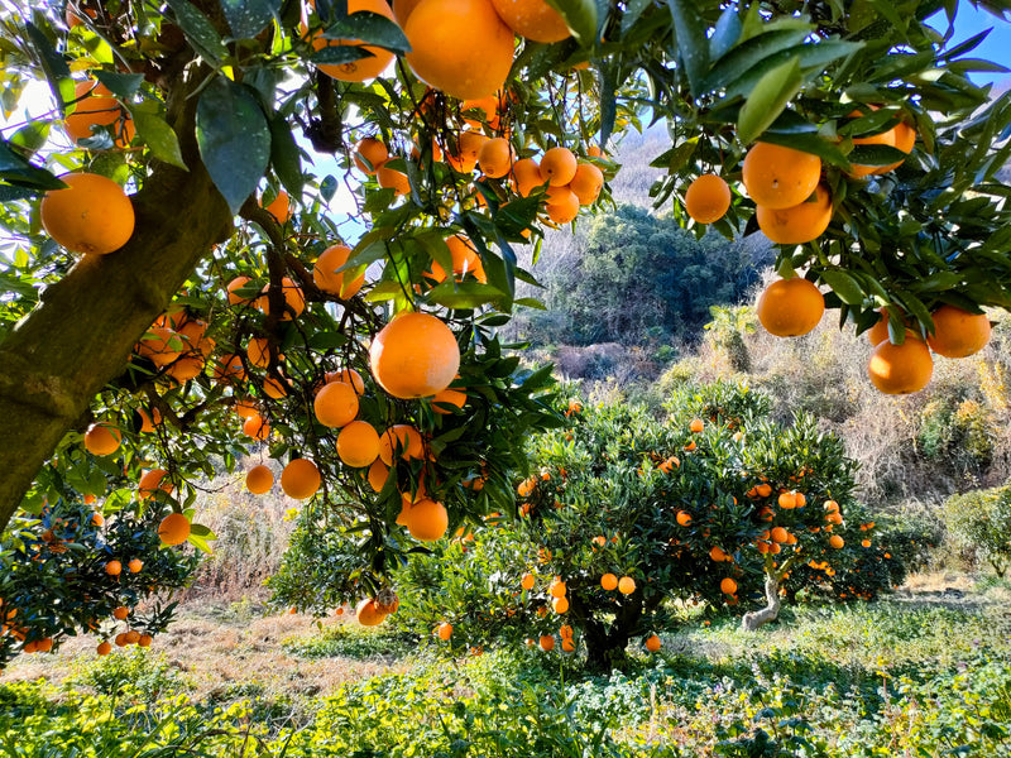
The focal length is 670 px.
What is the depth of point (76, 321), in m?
0.62
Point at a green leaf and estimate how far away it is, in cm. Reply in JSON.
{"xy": [233, 139], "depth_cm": 41.1}
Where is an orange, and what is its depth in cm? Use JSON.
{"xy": [87, 215], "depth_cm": 60.0}
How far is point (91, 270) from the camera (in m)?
0.64
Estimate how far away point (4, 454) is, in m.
0.58
